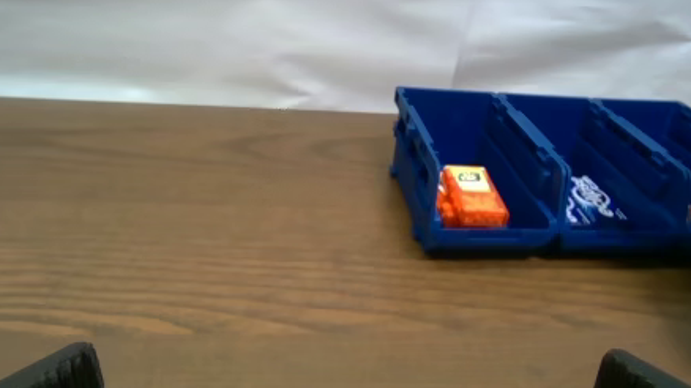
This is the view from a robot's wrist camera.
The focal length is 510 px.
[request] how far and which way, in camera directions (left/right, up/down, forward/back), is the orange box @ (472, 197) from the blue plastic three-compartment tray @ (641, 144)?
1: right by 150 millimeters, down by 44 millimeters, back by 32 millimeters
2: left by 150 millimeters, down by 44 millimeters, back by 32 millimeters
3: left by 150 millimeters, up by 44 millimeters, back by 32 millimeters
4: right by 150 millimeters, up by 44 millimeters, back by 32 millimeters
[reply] 2
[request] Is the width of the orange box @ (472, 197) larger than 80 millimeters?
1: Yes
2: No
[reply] 2
